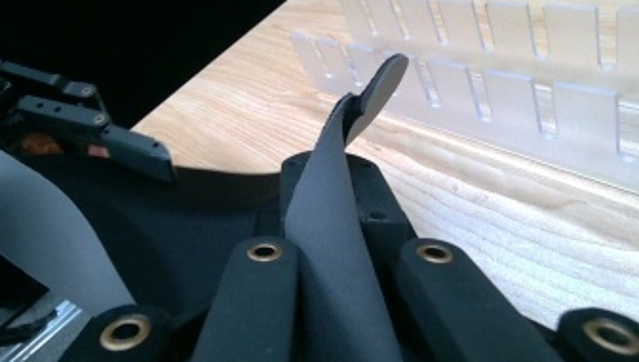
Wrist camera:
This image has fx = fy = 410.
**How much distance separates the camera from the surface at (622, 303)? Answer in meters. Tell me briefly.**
Measured from the camera, the surface at (622, 303) is 0.198 m away.

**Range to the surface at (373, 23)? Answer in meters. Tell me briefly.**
The camera is separated from the surface at (373, 23) by 0.376 m.

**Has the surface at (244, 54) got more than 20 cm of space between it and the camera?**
Yes

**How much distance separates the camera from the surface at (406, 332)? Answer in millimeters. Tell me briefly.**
The surface at (406, 332) appears at a camera distance of 71 mm.

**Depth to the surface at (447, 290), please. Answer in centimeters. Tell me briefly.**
Seen from the camera, the surface at (447, 290) lies at a depth of 6.4 cm.

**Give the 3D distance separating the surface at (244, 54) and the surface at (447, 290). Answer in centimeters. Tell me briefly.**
The surface at (244, 54) and the surface at (447, 290) sit about 51.7 cm from each other.

